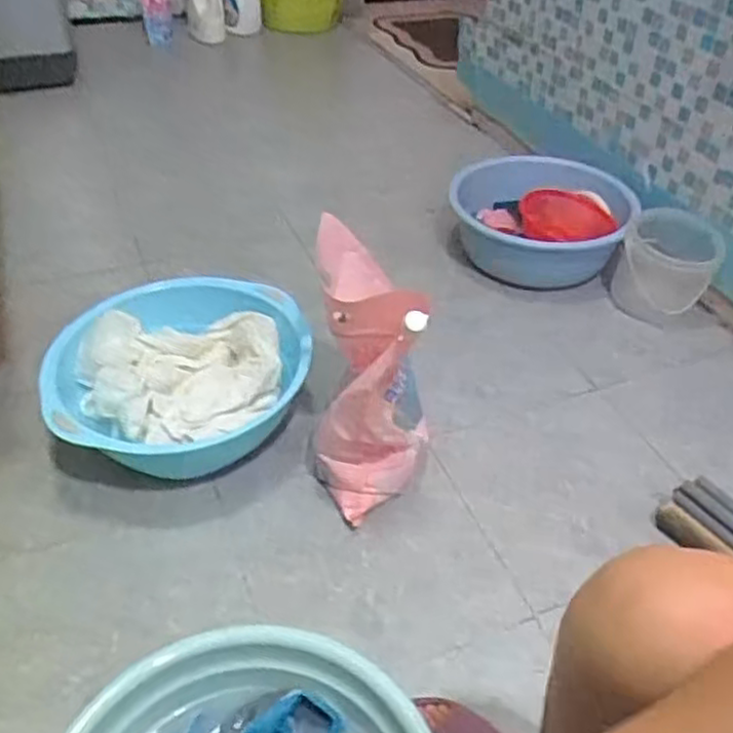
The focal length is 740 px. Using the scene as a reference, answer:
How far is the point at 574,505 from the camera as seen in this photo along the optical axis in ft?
3.305

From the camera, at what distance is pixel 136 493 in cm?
99.2

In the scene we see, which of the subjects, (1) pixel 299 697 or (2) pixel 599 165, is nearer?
(1) pixel 299 697

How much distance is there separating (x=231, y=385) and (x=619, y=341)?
0.691 metres

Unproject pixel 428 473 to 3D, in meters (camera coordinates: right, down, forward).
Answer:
(0.088, 0.152, 1.047)

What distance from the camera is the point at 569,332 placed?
51.92 inches

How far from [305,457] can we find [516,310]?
0.529 meters

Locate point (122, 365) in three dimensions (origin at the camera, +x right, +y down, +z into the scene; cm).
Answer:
(-34.4, -0.1, 104.1)

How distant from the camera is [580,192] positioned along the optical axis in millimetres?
1472

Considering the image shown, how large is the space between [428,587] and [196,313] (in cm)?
53.8

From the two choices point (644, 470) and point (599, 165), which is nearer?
point (644, 470)

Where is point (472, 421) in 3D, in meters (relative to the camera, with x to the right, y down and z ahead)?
(0.162, 0.084, 1.125)

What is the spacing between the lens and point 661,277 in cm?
128.4

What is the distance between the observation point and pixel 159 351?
1.066 meters

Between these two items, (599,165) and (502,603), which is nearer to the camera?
(502,603)

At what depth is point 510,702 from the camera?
2.545ft

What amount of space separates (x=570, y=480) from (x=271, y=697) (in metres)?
0.535

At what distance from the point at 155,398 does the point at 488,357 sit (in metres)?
0.549

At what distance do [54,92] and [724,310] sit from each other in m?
2.155

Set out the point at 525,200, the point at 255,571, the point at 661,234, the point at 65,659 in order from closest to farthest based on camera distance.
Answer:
the point at 65,659, the point at 255,571, the point at 661,234, the point at 525,200

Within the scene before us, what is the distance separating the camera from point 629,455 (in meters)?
1.083

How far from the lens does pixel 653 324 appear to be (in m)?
1.300

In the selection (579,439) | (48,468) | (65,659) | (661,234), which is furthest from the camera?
(661,234)
